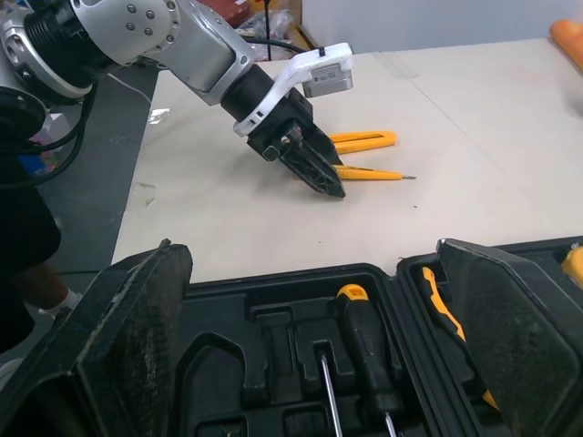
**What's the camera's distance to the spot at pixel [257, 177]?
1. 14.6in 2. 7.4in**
1

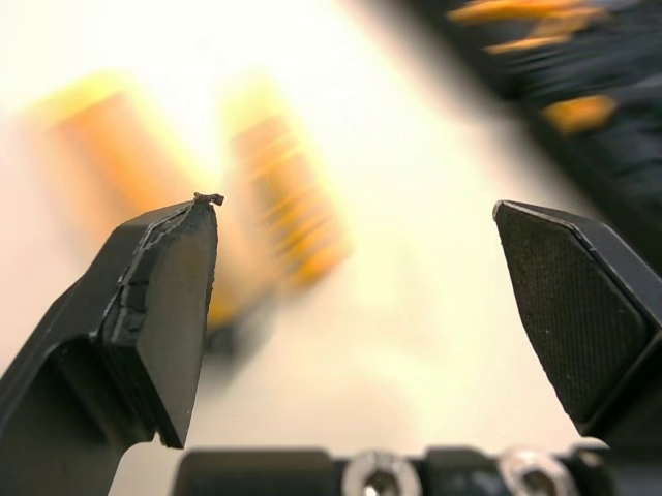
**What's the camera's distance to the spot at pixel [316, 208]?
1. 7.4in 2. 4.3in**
1

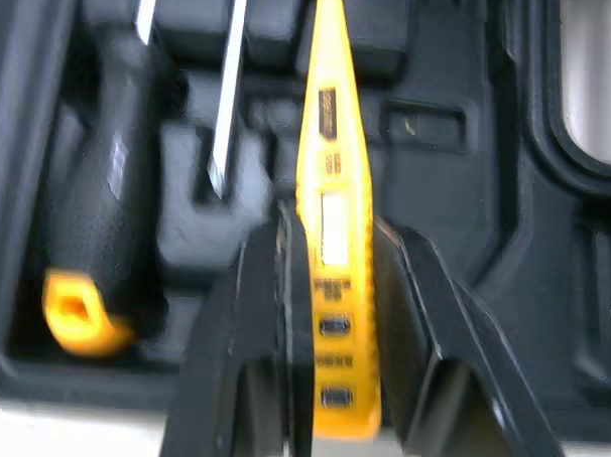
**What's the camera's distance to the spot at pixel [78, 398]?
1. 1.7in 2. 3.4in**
2

